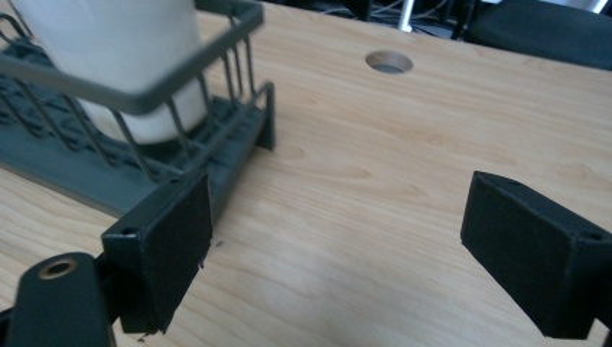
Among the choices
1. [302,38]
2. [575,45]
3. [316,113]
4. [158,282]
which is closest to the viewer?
[158,282]

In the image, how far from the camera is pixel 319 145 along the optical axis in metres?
0.241

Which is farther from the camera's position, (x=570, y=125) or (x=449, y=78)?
(x=449, y=78)

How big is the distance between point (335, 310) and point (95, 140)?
16.1 cm

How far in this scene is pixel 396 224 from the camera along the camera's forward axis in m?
0.195

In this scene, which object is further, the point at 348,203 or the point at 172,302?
the point at 348,203

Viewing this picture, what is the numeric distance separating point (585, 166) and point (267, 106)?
241 millimetres

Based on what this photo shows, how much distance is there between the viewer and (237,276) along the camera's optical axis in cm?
16.8

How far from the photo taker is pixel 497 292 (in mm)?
167

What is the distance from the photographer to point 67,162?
0.645 feet

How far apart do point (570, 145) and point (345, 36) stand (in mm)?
248

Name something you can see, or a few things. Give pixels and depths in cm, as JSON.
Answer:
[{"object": "cup", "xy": [116, 49], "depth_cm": 13.9}, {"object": "basket", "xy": [146, 101], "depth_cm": 12.7}]

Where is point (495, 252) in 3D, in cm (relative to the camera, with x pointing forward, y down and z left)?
(8.4, 2.1, -5.1)

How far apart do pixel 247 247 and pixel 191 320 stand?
46mm

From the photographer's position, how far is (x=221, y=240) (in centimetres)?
18.3

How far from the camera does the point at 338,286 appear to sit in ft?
0.547

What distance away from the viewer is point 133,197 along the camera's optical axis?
179 millimetres

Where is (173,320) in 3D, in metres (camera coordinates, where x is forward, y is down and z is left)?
(0.153, 0.071, 0.064)
